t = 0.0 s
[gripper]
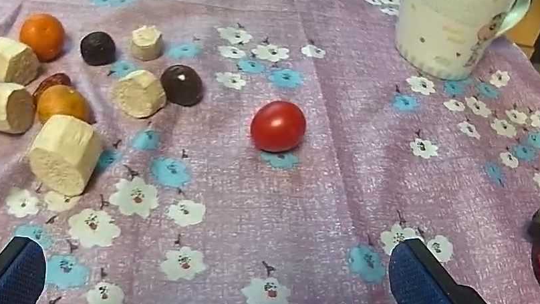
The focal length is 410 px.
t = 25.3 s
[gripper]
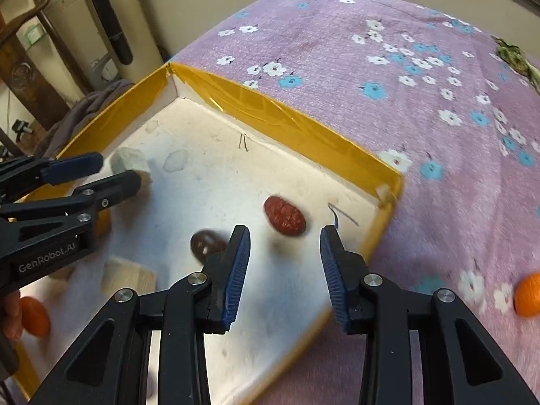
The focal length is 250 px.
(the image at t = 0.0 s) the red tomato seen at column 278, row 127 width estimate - 0.032 m
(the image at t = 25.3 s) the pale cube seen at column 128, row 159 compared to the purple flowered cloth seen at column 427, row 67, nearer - The pale cube
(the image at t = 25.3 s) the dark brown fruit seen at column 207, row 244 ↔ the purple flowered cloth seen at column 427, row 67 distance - 0.299 m
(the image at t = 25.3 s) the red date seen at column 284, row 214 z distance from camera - 0.149 m
